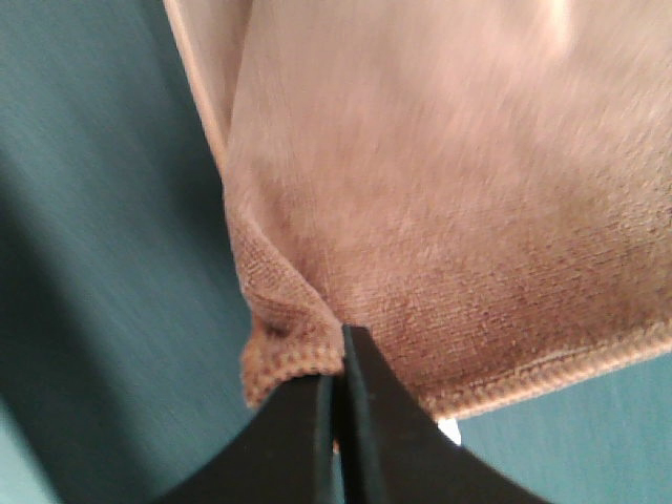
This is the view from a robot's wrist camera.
Could you tell me how far apart the hemmed towel located at (420,240) and point (406,32) really are?
Options: 7.3 cm | 14.7 cm | 29.4 cm
Answer: 7.3 cm
Is the hemmed towel located at (420,240) or point (205,469) the nearer one?
Options: the hemmed towel located at (420,240) | point (205,469)
Answer: point (205,469)
is the camera less than 36 cm away from point (361,284)
Options: No | Yes
Answer: Yes
